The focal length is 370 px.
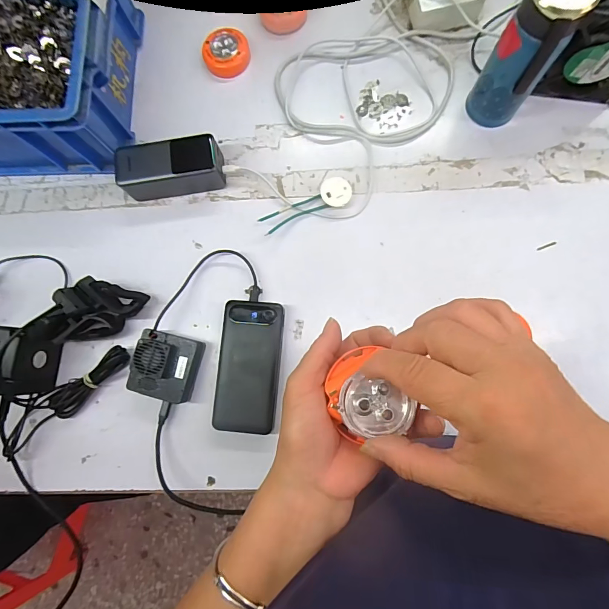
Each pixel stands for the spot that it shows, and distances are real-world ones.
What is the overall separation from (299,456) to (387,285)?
28.3 cm

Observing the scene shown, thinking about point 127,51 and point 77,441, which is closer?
point 77,441

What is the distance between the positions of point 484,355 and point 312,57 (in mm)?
516

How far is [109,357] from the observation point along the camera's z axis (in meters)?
0.46

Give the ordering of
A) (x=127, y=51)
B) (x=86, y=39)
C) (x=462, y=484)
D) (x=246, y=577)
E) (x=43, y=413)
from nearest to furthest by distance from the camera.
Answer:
(x=462, y=484), (x=246, y=577), (x=86, y=39), (x=43, y=413), (x=127, y=51)

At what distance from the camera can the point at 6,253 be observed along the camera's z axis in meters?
0.54

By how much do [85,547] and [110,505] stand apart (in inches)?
5.40

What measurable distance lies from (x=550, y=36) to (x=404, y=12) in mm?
251

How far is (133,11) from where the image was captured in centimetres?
55.5

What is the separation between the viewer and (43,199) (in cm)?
53.6

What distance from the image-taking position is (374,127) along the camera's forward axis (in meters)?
0.51

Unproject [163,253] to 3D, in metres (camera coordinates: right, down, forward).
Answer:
(-0.193, -0.070, 0.507)

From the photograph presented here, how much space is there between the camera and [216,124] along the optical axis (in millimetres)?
527

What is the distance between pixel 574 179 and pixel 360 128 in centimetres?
28.4

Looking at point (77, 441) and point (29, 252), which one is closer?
point (77, 441)

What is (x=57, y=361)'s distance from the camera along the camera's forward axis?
481 millimetres

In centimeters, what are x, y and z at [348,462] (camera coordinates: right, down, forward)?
(2.8, 10.1, 23.8)

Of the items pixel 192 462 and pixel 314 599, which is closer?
pixel 314 599

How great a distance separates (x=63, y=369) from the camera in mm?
488

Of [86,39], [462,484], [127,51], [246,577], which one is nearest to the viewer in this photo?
[462,484]

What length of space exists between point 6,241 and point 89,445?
0.32 metres

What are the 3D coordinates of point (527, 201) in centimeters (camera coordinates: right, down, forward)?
(29.0, -13.5, 48.0)

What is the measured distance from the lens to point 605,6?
403 millimetres
